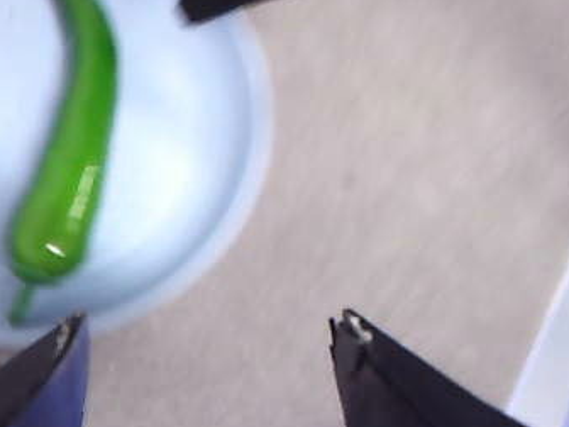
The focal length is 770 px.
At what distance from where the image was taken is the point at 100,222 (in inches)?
14.49

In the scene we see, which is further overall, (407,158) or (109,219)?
(407,158)

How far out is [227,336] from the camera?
372 millimetres

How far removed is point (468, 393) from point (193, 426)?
0.890 feet

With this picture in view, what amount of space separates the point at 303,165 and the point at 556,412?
0.583 ft

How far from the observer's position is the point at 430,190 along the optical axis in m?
0.434

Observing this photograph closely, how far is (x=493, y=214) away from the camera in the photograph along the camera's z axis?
1.434ft

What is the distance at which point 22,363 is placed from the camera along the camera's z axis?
0.105 meters

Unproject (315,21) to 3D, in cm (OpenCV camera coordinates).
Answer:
(1.9, -11.6, 46.2)

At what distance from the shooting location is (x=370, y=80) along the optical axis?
1.489 feet

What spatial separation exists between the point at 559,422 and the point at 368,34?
237 mm

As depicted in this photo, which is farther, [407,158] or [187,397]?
[407,158]

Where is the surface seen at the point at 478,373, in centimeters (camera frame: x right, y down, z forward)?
(9.6, 8.0, 39.9)

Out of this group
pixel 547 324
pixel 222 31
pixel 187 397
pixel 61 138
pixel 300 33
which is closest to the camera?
pixel 61 138

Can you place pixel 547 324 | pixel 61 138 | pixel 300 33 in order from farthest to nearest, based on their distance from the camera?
pixel 300 33 > pixel 547 324 > pixel 61 138

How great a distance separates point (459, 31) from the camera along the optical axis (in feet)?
1.586

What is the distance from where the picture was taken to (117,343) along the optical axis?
1.175 feet

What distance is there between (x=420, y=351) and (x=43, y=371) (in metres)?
0.312

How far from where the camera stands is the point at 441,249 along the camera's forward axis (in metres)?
0.421

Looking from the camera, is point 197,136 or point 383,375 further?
point 197,136

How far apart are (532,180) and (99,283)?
0.823 ft

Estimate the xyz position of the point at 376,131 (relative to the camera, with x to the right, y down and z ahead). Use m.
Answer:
(0.052, -0.047, 0.441)

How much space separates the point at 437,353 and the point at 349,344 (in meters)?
0.291
